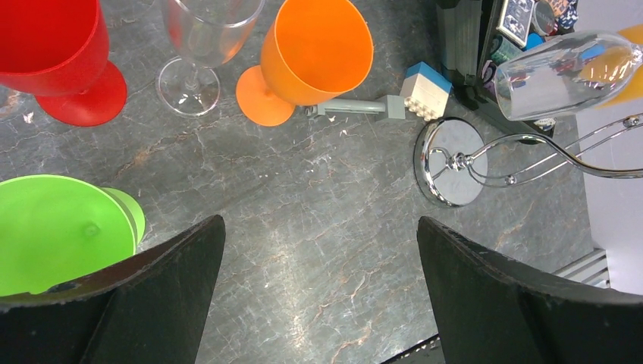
**Question:** If the frame were rotated by two half-turns, where would the orange cup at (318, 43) sit relative to the red goblet, right or left?
**Answer:** Right.

**Question:** If a robot asked for the item further right, in the camera's view, chose wrongly, which did it take, the red goblet or the orange cup?
**Answer:** The red goblet.

